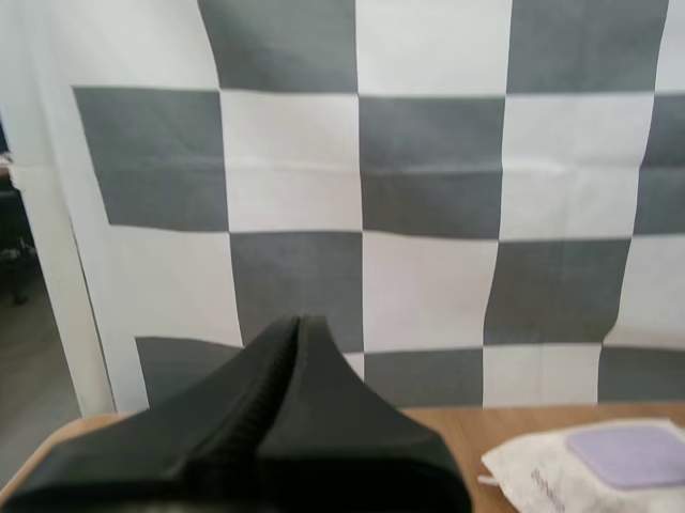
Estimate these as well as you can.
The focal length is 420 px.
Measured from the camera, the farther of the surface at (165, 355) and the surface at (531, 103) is the surface at (165, 355).
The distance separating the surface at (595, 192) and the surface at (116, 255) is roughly 56.0 centimeters.
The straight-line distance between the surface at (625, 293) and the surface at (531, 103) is 25.9 centimeters.
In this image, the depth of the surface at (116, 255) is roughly 49.3 centimeters.
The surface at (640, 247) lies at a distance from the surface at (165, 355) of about 59.7 centimeters.
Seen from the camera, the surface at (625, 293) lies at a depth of 49.9 centimeters.
